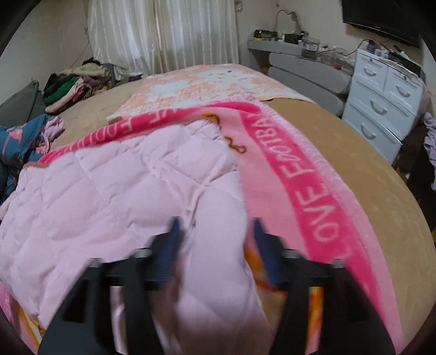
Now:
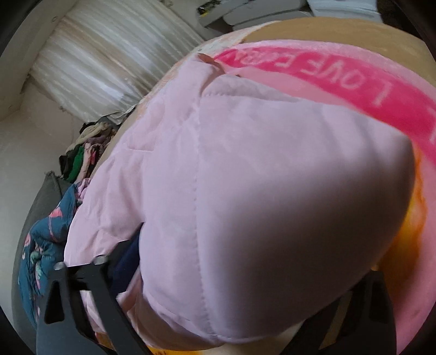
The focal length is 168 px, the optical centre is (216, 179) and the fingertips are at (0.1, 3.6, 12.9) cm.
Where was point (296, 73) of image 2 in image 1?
[290, 192]
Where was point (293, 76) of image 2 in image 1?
[286, 192]
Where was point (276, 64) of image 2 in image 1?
[282, 168]
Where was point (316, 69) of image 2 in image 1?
[308, 200]
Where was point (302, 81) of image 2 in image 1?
[289, 206]
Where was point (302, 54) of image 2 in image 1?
[309, 174]
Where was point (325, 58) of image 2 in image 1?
[323, 195]
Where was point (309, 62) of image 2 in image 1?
[309, 189]
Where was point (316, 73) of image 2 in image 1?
[305, 205]
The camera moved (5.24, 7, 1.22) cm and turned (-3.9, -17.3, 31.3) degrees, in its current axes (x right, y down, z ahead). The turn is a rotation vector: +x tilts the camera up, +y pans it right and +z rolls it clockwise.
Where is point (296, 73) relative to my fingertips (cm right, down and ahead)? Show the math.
In image 1: (290, 192)
Lens distortion: too large to triangulate
Depth by eye ≈ 17.2 cm
Right of the camera ≈ 10.6 cm
Down from the camera ≈ -14.1 cm
From the fingertips = (right, down, depth) - fingertips = (10.6, -14.1, 17.2) - (0.1, 3.6, 12.9) = (10.5, -17.7, 4.3) cm
If I closed now, would that point be between the fingertips? no
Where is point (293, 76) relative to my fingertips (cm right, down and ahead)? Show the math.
In image 1: (286, 192)
Lens distortion: too large to triangulate
Depth by eye ≈ 17.4 cm
Right of the camera ≈ 10.1 cm
Down from the camera ≈ -13.7 cm
From the fingertips = (right, down, depth) - fingertips = (10.1, -13.7, 17.4) - (0.1, 3.6, 12.9) = (10.0, -17.3, 4.5) cm
If I closed now, would that point be between the fingertips? no
